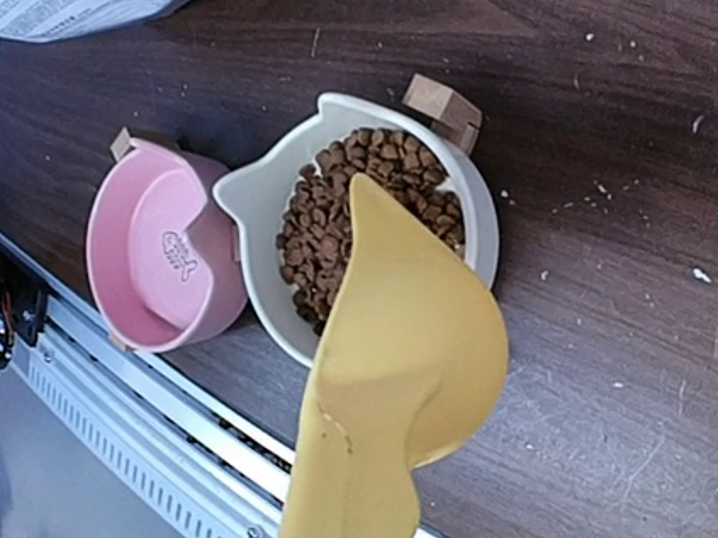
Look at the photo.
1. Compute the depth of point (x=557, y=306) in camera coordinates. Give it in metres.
Estimated at 0.267 m.
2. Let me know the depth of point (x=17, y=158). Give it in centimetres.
About 52.5 cm from the camera.
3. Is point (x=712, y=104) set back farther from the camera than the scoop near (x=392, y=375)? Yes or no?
Yes
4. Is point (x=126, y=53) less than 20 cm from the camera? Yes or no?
No
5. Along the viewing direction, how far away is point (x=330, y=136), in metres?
Maybe 0.288 m.
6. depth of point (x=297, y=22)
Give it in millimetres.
Somewhere near 339 mm.
